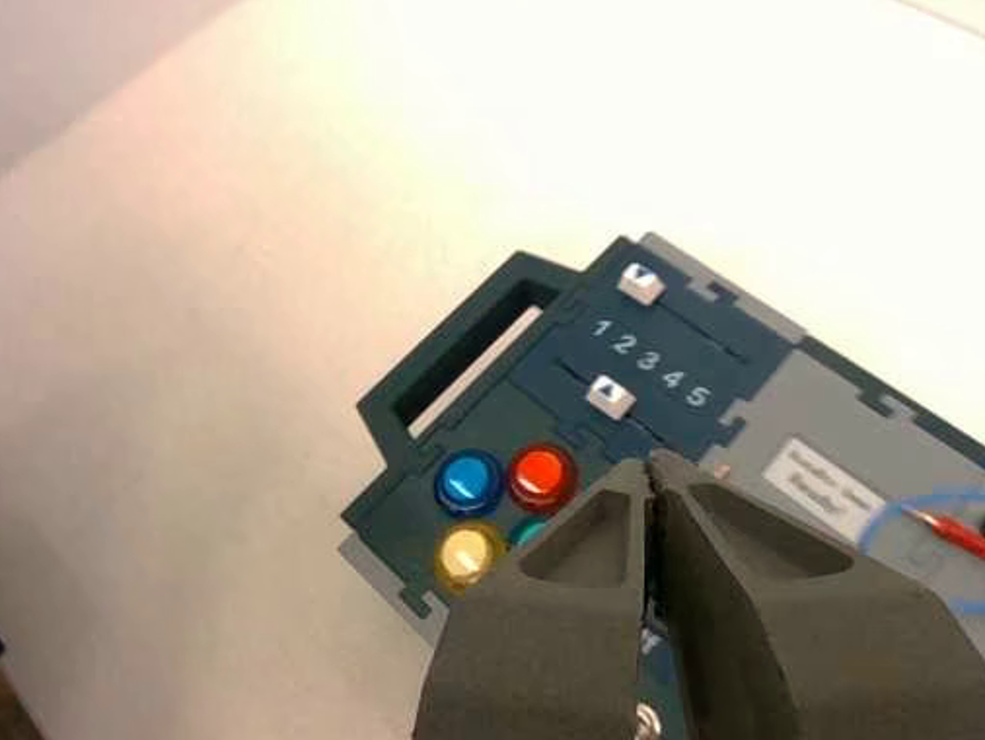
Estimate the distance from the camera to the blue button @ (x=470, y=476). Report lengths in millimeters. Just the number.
369
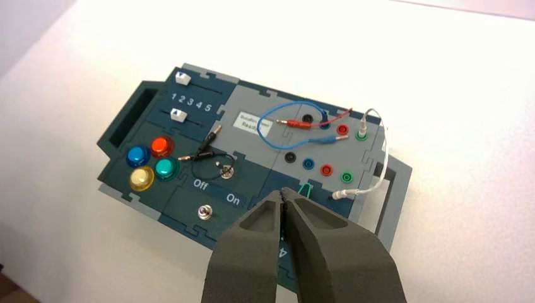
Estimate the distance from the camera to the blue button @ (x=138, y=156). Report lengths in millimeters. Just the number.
344
